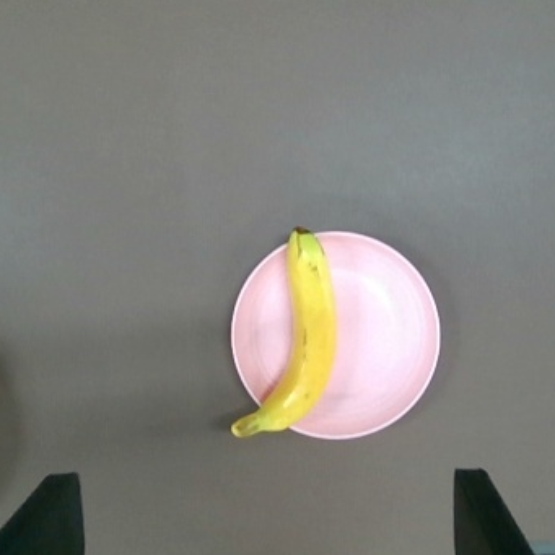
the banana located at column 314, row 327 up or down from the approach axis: Down.
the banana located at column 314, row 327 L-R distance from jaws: 0.7 in to the right.
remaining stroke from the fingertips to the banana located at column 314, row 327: 15.8 in.
